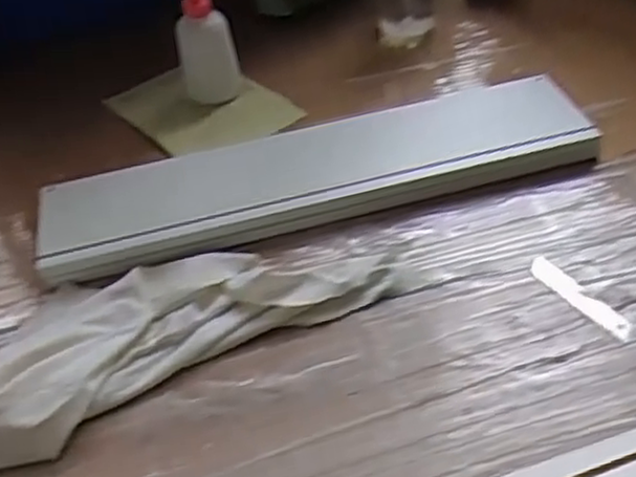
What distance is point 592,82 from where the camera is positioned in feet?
3.099

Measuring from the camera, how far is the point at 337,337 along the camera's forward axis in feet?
1.954

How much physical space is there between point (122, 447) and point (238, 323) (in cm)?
13.0

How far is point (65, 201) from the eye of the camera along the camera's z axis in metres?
0.722

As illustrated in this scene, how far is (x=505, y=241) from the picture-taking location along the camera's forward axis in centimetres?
66.9

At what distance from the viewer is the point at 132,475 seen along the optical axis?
526mm

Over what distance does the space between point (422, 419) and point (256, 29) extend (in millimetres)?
567

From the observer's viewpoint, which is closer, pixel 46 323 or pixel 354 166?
pixel 46 323

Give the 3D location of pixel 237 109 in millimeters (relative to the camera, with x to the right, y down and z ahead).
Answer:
(-92, -147, 874)

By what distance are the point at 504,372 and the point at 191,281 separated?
10.43 inches

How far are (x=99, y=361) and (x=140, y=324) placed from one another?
47mm

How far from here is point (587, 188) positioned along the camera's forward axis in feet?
2.342

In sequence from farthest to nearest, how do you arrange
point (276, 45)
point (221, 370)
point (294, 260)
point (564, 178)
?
point (276, 45), point (564, 178), point (294, 260), point (221, 370)

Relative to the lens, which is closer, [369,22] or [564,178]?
[564,178]

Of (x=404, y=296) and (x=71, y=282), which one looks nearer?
(x=404, y=296)

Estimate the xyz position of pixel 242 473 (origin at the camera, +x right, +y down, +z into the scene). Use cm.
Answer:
(-5.1, 16.0, 51.6)

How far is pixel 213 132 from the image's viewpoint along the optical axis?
0.843 meters

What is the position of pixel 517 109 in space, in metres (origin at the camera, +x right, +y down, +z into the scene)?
(0.199, -0.129, 0.765)

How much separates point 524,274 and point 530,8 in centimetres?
51.5

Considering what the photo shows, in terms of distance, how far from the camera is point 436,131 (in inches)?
30.32

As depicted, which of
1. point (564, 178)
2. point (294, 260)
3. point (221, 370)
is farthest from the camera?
point (564, 178)

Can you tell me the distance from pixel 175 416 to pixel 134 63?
0.497 m

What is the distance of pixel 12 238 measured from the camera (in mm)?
777
